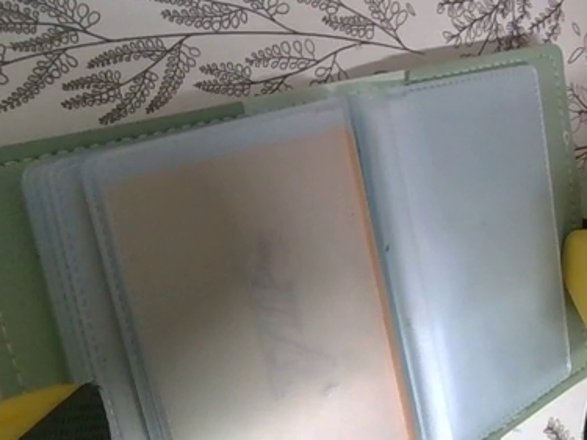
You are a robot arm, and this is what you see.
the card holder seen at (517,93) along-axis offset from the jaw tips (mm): 96
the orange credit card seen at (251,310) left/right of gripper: left
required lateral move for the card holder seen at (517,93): right
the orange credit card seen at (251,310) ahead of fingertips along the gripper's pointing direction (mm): 33
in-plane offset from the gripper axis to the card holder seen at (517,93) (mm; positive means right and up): 49, 21
